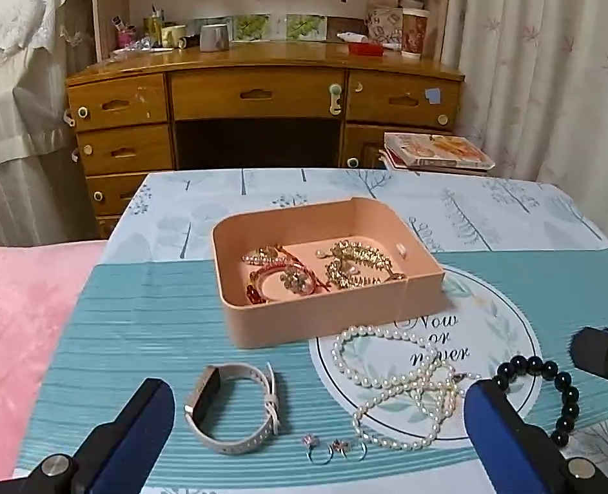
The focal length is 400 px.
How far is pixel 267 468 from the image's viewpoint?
0.719ft

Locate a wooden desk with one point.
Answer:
[266,93]

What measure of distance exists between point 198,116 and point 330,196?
0.737 metres

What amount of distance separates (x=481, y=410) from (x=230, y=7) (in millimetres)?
1606

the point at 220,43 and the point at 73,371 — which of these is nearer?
the point at 73,371

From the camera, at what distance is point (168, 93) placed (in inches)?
40.32

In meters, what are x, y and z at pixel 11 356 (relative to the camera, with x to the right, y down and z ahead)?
(-0.397, 0.137, 0.413)

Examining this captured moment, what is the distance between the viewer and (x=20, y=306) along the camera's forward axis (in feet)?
1.592

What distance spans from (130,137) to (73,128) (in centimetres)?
24.5

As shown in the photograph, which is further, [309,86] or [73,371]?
[309,86]

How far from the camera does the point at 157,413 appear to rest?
0.317ft

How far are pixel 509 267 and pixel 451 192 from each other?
0.541 ft

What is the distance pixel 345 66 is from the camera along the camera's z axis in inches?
39.37

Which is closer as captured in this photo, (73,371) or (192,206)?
(73,371)

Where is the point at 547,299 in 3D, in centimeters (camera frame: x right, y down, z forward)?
(24.9, 5.0, 35.0)

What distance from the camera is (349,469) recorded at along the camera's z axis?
0.720 feet

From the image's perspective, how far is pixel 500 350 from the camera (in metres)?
0.297

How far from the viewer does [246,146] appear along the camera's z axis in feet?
4.597
